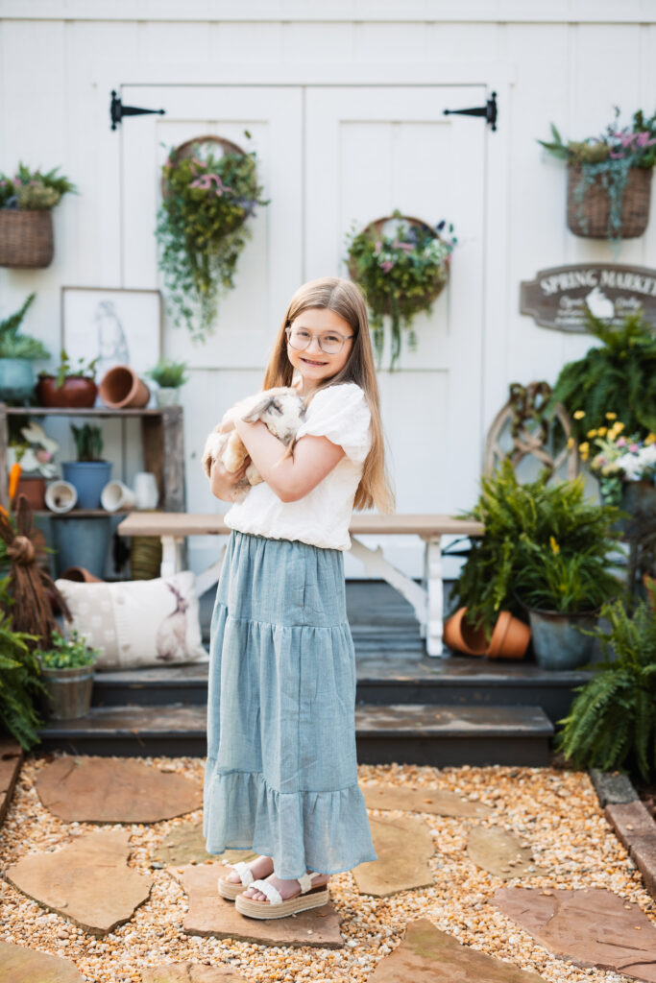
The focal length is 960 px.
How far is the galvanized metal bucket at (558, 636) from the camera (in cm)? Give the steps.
Edge pixels: (529, 620), (596, 620)
Physical span ≈ 27.3 cm
Span in pixels = 596 - 529 = 67 px
Distance = focal length × physical span / span in pixels = 960 × 27.3 / 67 = 391.2 cm
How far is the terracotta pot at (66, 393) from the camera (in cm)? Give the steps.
Edge pixels: (36, 390), (97, 393)
Physical span ≈ 30.9 cm
Span in pixels = √((97 - 36)² + (393 - 390)²) = 61 px
Distance = focal length × physical span / span in pixels = 960 × 30.9 / 61 = 486.3 cm
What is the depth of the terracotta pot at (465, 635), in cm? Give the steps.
Edge pixels: (465, 607), (465, 655)
Physical span ≈ 20.3 cm
Span in pixels = 655 - 607 = 48 px
Distance = focal length × physical span / span in pixels = 960 × 20.3 / 48 = 406.0 cm
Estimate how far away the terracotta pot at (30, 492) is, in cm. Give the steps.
Edge pixels: (33, 475), (33, 510)
Physical span ≈ 17.4 cm
Span in pixels = 510 - 475 = 35 px
Distance = focal length × physical span / span in pixels = 960 × 17.4 / 35 = 477.3 cm
